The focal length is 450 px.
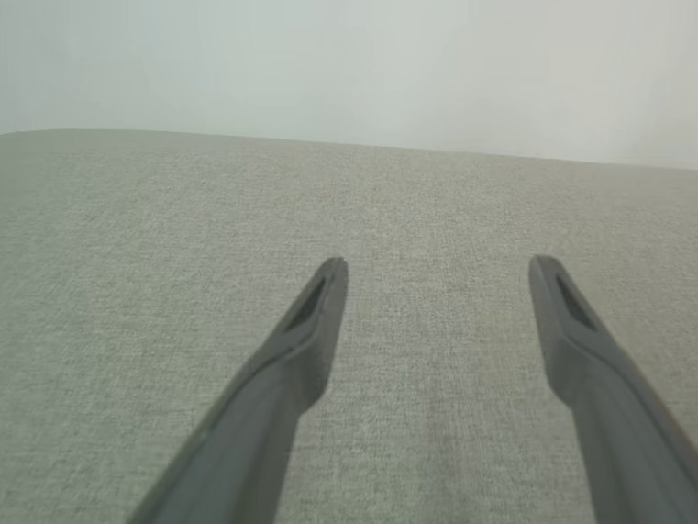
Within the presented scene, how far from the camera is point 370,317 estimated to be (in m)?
0.217

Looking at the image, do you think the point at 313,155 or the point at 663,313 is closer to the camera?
the point at 663,313

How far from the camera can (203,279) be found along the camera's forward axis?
9.57 inches

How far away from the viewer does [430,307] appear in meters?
0.221

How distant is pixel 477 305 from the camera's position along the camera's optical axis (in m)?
0.222

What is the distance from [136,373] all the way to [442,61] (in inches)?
18.80

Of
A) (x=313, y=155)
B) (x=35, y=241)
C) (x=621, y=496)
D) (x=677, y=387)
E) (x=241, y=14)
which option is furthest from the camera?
(x=241, y=14)

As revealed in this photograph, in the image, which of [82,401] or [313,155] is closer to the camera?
[82,401]

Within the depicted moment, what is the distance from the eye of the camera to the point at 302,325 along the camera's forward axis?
9.0 cm

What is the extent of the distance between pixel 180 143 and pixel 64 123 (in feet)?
1.011

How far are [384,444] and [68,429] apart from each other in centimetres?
11.8

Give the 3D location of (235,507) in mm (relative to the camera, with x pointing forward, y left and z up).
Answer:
(64, 15, -34)

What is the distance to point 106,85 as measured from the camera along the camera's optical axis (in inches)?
22.92

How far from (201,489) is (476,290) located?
0.189 meters

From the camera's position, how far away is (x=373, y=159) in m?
0.377

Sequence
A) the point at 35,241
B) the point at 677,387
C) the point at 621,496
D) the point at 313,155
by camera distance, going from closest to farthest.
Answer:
the point at 621,496 → the point at 677,387 → the point at 35,241 → the point at 313,155

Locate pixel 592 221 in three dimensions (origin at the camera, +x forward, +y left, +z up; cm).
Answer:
(28.8, -17.1, 2.9)

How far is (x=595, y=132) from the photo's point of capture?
55.0 cm

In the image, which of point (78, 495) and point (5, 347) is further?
point (5, 347)

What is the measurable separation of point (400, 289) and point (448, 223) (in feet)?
0.245

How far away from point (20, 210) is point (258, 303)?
0.185 metres

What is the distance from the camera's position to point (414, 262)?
0.248 metres

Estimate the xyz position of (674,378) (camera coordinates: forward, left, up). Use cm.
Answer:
(18.2, -15.1, -5.5)
